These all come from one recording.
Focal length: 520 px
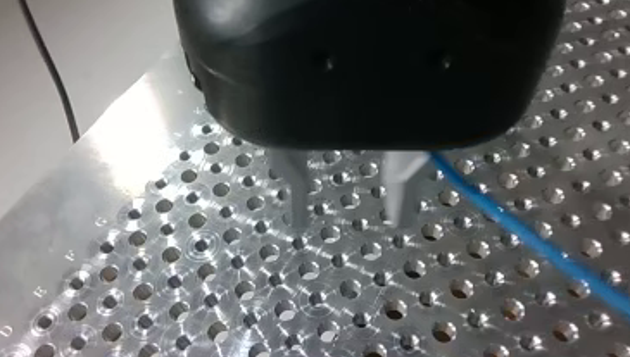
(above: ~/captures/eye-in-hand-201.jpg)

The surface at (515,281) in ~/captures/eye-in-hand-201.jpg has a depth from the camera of 21.4 cm.
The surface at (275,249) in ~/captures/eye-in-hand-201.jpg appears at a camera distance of 23.2 cm.
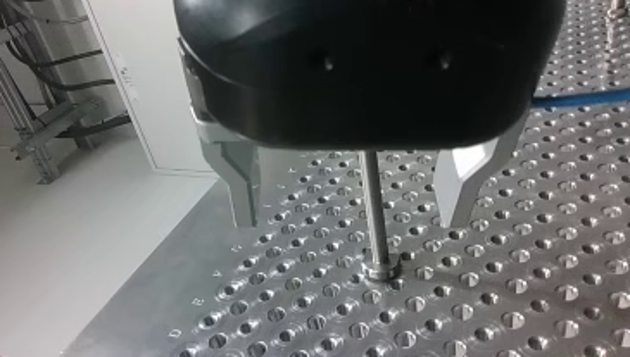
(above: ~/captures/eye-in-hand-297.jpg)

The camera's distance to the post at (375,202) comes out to 23.2 cm.
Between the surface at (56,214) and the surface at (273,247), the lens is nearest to the surface at (273,247).
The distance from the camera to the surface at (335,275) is 25.8 cm.
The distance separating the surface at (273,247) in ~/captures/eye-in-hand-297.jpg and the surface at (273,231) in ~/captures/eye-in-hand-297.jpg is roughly 1.4 cm.
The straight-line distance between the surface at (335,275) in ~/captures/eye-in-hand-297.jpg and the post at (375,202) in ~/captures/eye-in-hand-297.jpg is 4.8 cm.
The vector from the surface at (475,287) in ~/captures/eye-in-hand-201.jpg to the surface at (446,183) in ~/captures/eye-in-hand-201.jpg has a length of 5.2 cm.
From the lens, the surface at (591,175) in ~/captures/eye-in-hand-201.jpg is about 23.9 cm away.
